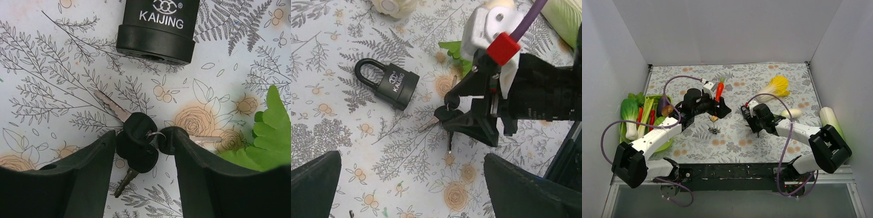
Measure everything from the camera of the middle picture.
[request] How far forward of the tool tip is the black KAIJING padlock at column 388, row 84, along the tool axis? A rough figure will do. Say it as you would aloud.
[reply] Eighteen centimetres.
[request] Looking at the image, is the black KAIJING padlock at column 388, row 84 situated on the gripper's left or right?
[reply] Left.
